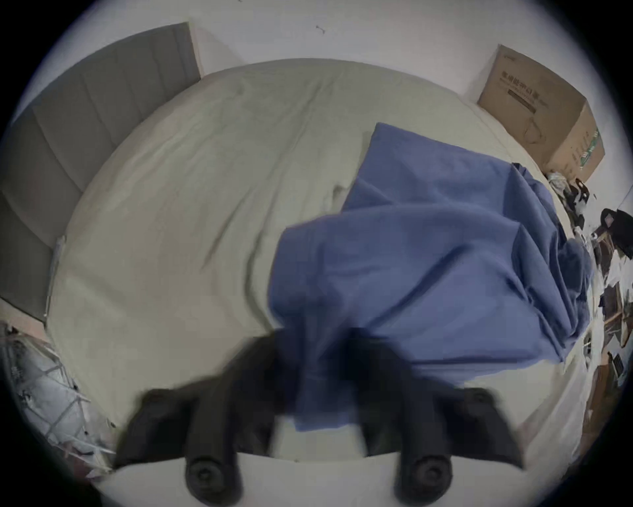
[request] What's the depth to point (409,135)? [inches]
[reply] Roughly 8.9 in from the viewpoint.
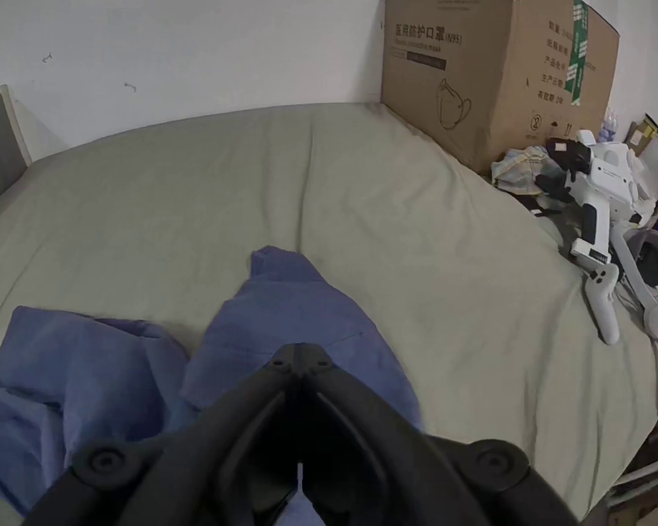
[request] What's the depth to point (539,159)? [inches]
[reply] Roughly 19.0 in from the viewpoint.
